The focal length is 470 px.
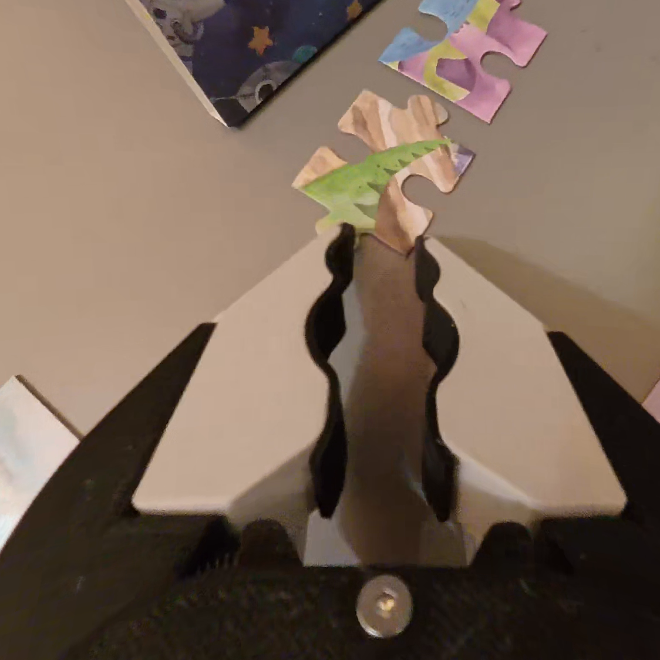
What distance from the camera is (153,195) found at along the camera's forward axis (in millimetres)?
165

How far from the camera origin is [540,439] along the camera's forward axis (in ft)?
0.233

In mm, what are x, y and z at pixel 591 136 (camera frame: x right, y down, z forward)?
(94, -69, 150)

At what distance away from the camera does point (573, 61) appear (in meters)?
0.155

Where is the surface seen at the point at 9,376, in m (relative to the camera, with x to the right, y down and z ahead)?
(-0.094, 0.012, 0.161)

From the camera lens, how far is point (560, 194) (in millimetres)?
149

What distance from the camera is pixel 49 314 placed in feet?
0.534

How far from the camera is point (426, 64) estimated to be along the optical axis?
0.526ft

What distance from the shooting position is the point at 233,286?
157 millimetres

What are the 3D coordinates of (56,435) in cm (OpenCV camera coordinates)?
(-7.8, 2.9, 15.7)

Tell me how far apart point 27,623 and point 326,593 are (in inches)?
1.30

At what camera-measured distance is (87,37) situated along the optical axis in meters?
0.176

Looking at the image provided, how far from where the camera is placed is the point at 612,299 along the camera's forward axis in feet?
0.466

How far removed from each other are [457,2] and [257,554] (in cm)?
19.0
